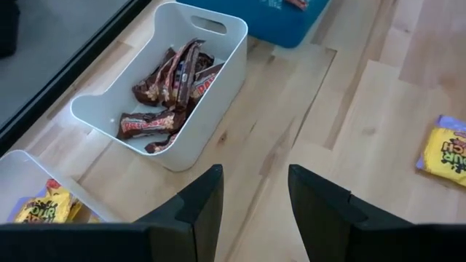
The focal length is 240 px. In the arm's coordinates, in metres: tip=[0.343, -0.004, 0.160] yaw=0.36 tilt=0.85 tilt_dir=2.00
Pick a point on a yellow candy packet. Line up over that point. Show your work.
Yellow candy packet: at (442, 160)
Where the gripper would land: (257, 224)
Gap right in the picture ~ 0.202 m
Gap up in the picture ~ 0.059 m
Picture right, in the arm's axes = (cos(yaw), sin(yaw)) = (cos(0.36), sin(0.36)) = (0.936, 0.352)
Picture up, in the arm's axes = (-sin(yaw), cos(yaw)) = (-0.352, 0.936)
Move = gap right * picture right + gap up * picture up = 0.202 * (0.936, 0.352) + 0.059 * (-0.352, 0.936) = (0.168, 0.126) m
Goal = tip + move = (0.343, -0.004) + (0.168, 0.126) = (0.511, 0.122) m
Distance to move = sqrt(0.168**2 + 0.126**2) = 0.210 m
Lined up already (within 0.02 m)? 0.210 >= 0.02, so no
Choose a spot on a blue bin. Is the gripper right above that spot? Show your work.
Blue bin: at (279, 22)
Where the gripper would land: (257, 224)
Gap right in the picture ~ 0.042 m
Gap up in the picture ~ 0.253 m
Picture right, in the arm's axes = (cos(yaw), sin(yaw)) = (cos(0.36), sin(0.36)) = (0.936, 0.352)
Picture up, in the arm's axes = (-sin(yaw), cos(yaw)) = (-0.352, 0.936)
Move = gap right * picture right + gap up * picture up = 0.042 * (0.936, 0.352) + 0.253 * (-0.352, 0.936) = (-0.050, 0.252) m
Goal = tip + move = (0.343, -0.004) + (-0.050, 0.252) = (0.293, 0.248) m
Distance to move = sqrt((-0.050)**2 + 0.252**2) = 0.257 m
Lined up (within 0.02 m)? 0.257 >= 0.02, so no
